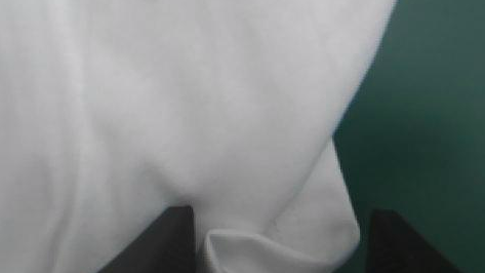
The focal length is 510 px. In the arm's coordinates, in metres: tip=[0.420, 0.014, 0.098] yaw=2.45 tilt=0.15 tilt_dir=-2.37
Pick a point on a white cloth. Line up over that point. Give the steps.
White cloth: at (161, 48)
Going straight down, the gripper lands at: (280, 223)
Gap right in the picture ≈ -0.031 m
Gap up in the picture ≈ 0.046 m
Picture right, in the arm's axes = (cos(yaw), sin(yaw)) = (cos(2.45), sin(2.45)) = (-0.770, 0.638)
Picture up, in the arm's axes = (-sin(yaw), cos(yaw)) = (-0.638, -0.770)
Move = gap right * picture right + gap up * picture up = -0.031 * (-0.770, 0.638) + 0.046 * (-0.638, -0.770) = (-0.005, -0.055) m
Target = tip + move = (0.420, 0.014) + (-0.005, -0.055) = (0.415, -0.041) m
Distance to move = sqrt((-0.005)^2 + (-0.055)^2) = 0.055 m
Lined up to begin with (within 0.02 m)? 0.055 >= 0.02, so no
